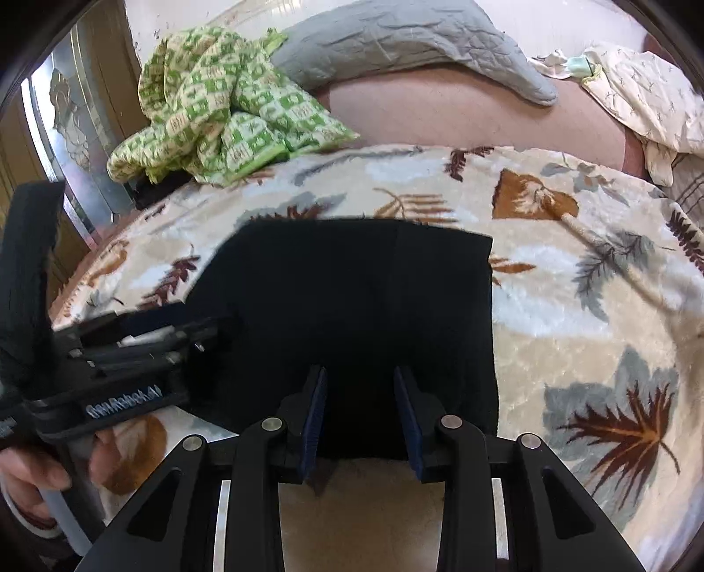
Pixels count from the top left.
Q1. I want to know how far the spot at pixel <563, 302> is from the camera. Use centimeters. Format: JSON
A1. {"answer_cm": 16.8}

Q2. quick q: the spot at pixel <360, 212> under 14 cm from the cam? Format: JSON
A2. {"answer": false}

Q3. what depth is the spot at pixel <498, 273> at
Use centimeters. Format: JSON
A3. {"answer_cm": 19.7}

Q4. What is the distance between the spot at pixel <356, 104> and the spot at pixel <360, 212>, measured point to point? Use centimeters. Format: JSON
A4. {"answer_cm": 33.8}

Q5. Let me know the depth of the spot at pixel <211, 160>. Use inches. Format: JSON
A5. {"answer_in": 17.9}

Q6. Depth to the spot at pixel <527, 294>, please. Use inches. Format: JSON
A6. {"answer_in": 7.1}

